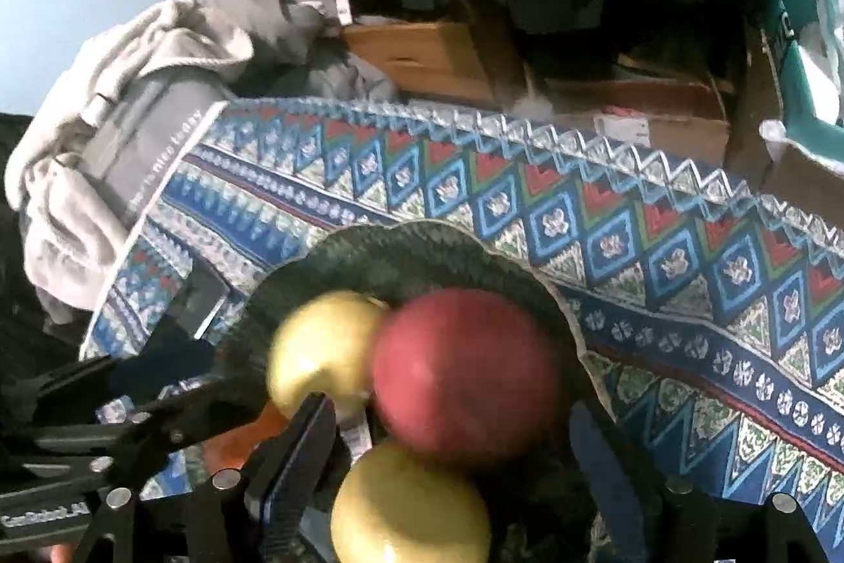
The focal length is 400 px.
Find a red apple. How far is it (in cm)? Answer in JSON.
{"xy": [466, 372], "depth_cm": 12.8}
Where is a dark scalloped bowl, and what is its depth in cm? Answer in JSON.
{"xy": [361, 243], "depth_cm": 20.9}
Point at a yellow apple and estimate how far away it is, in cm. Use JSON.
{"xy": [407, 528], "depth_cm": 11.5}
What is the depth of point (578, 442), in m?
0.10
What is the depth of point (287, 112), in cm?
33.6
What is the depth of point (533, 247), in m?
0.22
